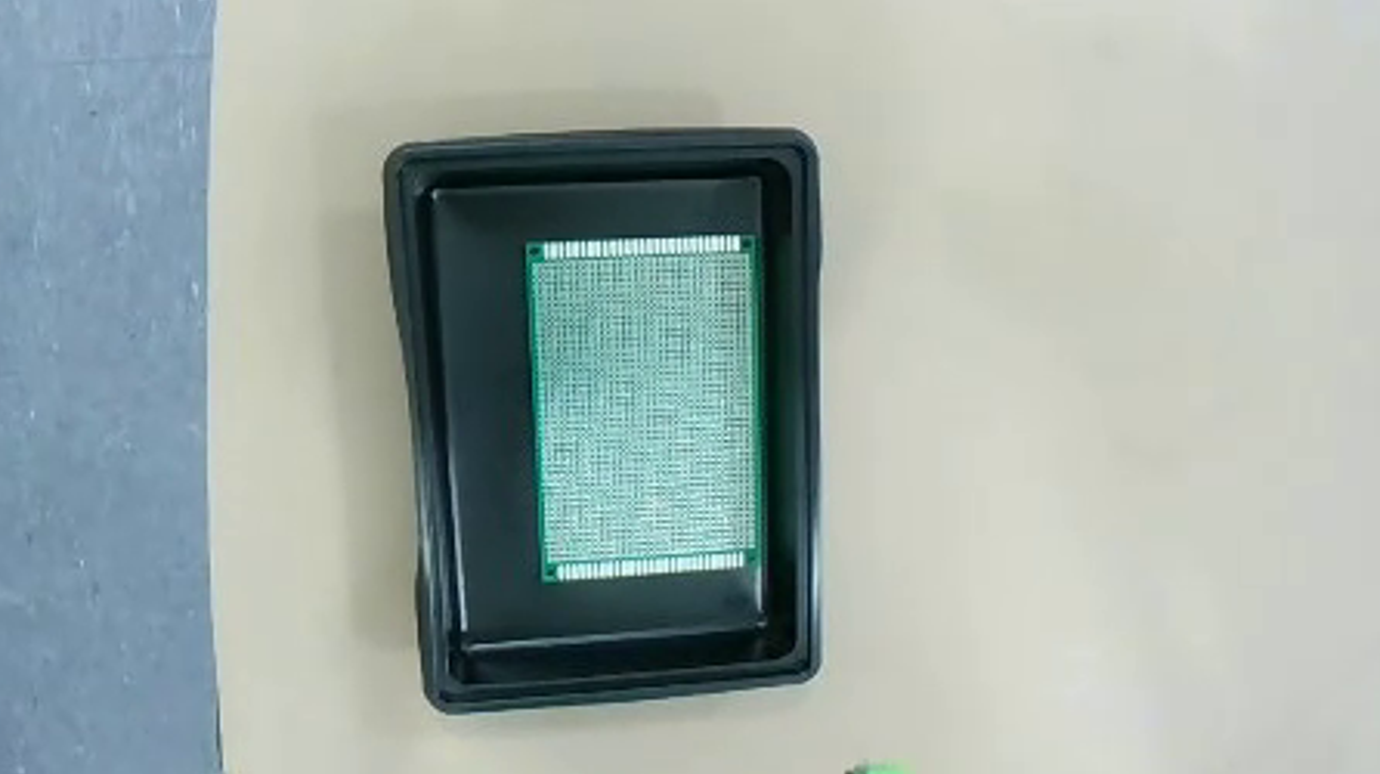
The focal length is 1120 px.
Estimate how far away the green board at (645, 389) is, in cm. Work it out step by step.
Real size ≈ 11.9 cm
Edge pixels: (640, 241), (652, 575)
Size in pixels = √((652 - 640)² + (575 - 241)²) = 334 px
Distance = focal length · real size / size in pixels = 1120 · 11.9 / 334 = 39.9 cm
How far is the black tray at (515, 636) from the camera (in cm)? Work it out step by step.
Real size ≈ 18.9 cm
Edge pixels: (597, 135), (632, 697)
Size in pixels = √((632 - 597)² + (697 - 135)²) = 563 px
Distance = focal length · real size / size in pixels = 1120 · 18.9 / 563 = 37.6 cm
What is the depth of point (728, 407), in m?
0.389
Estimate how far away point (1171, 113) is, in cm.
38.4
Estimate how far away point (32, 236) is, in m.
1.191
